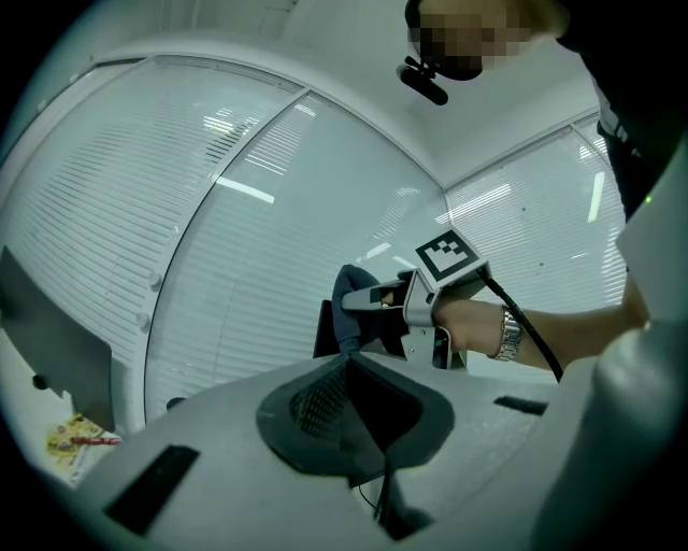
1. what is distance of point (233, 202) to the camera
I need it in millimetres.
I'd estimate 373 millimetres.
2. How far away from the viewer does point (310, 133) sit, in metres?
The camera is 0.571 metres from point (310, 133).
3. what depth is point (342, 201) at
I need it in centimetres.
Somewhere near 57.5 centimetres.
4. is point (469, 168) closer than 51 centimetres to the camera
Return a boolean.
false
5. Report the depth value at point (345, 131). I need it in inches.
Looks like 27.7 inches.
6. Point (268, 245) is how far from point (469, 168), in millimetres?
Straight line: 1571 millimetres.
